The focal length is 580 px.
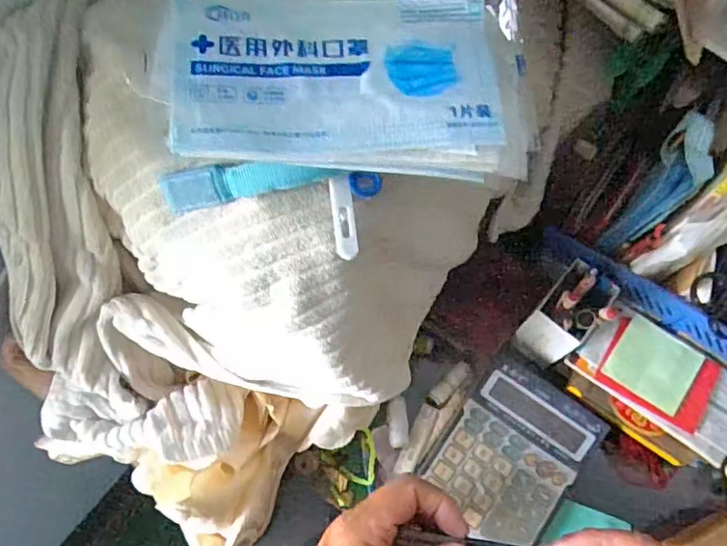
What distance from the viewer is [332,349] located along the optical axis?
0.380m

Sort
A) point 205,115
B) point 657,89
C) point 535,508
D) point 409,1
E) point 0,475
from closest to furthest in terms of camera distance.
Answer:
point 205,115 → point 409,1 → point 657,89 → point 535,508 → point 0,475

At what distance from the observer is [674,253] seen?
0.501 meters

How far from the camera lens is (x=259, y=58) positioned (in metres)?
0.303

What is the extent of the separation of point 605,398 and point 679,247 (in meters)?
0.186

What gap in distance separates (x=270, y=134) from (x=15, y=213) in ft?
0.734

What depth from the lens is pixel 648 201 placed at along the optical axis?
1.773 ft

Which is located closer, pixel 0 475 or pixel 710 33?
pixel 710 33

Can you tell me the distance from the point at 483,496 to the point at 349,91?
17.67 inches

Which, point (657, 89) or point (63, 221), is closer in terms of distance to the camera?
point (63, 221)

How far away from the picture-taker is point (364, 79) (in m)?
0.304

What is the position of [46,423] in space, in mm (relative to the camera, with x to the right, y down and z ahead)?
(-304, 144, 554)

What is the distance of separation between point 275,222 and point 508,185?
27.9 cm

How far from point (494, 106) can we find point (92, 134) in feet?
0.858

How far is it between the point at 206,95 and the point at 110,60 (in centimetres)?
12.6

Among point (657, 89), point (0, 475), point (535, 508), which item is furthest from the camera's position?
point (0, 475)

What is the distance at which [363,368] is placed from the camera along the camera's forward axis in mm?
478

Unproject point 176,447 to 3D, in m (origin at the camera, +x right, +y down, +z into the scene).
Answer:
(-0.158, 0.147, 0.488)

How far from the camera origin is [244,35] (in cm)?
30.6

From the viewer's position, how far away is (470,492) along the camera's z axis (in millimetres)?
588

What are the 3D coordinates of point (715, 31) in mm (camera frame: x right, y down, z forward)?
(273, -187, 446)

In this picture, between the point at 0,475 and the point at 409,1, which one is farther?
the point at 0,475

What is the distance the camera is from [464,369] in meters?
0.636
